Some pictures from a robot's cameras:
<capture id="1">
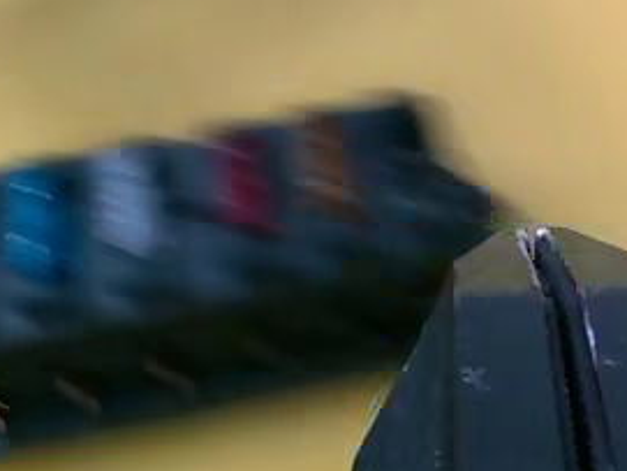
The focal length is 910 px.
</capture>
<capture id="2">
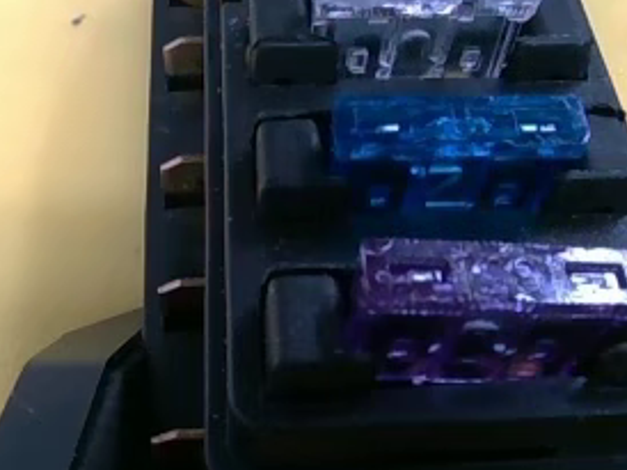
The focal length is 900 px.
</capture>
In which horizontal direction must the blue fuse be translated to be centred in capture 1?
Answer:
Right
